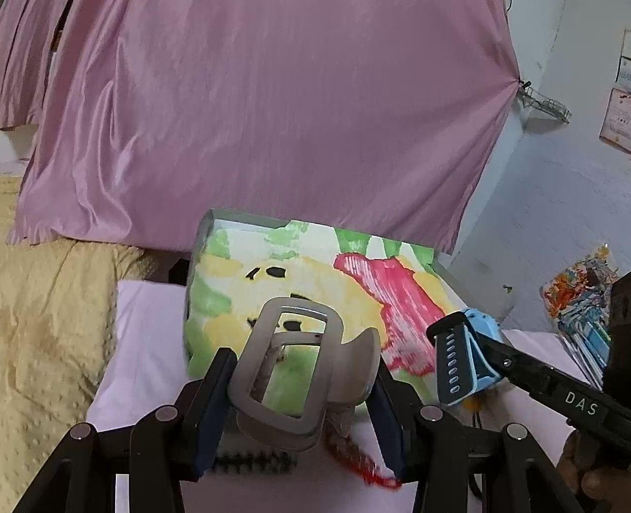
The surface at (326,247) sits 37.9cm from the camera.
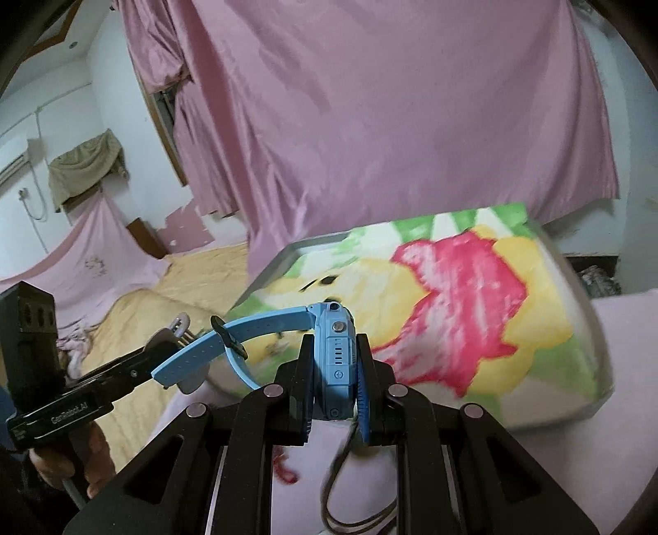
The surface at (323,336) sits 10.4cm from the camera.
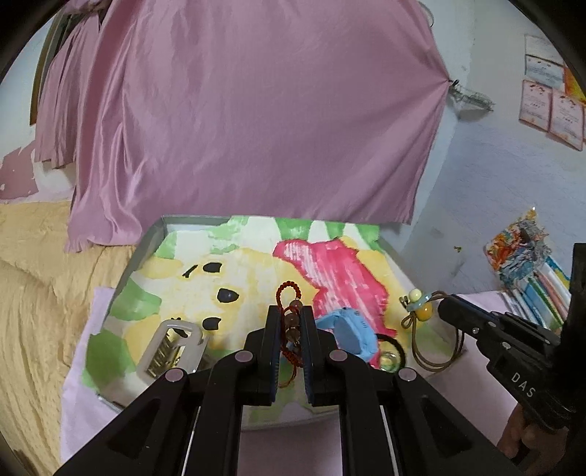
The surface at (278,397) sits 15.2cm from the camera.
